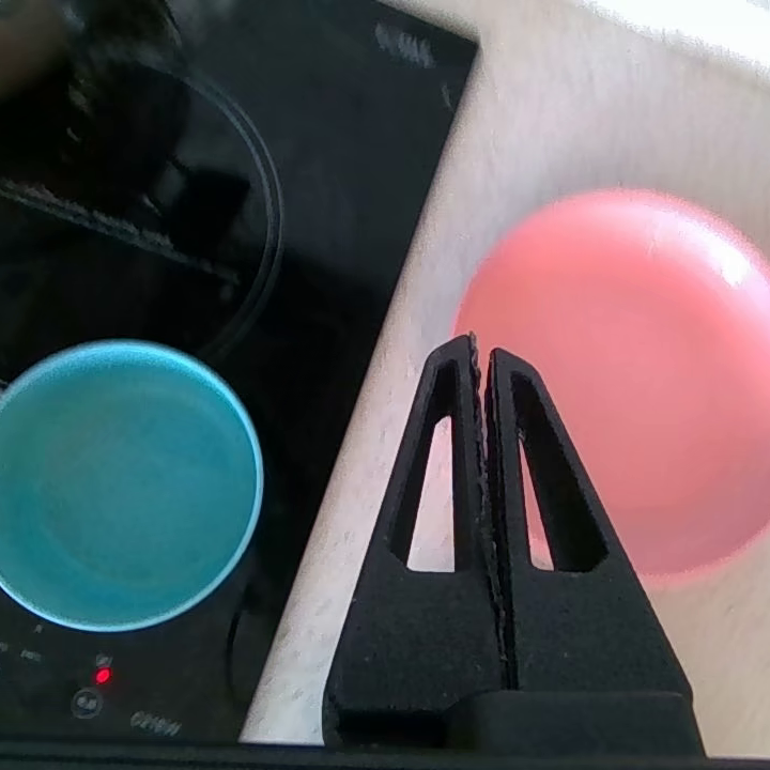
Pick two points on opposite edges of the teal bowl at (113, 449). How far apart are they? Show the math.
True span ≈ 12.3 cm
Edges: (113, 341), (113, 631)
Span in the image = 631 - 341 = 290 px
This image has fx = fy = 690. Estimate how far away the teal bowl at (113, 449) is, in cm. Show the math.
Distance from the camera = focal length * true span / span in the image = 690 * 12.3 / 290 = 29.3 cm
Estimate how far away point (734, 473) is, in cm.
37.0
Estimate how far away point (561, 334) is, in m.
0.383
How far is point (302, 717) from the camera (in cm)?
33.2
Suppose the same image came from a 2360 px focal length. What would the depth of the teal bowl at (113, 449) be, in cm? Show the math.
Distance from the camera = focal length * true span / span in the image = 2360 * 12.3 / 290 = 100.1 cm
